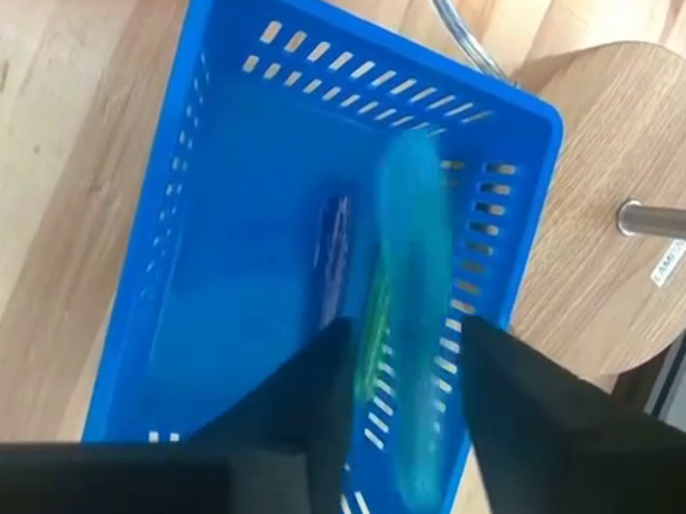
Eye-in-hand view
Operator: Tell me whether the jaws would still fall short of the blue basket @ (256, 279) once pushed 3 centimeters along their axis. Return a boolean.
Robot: true
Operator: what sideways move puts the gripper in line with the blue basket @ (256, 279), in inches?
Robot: left by 1.9
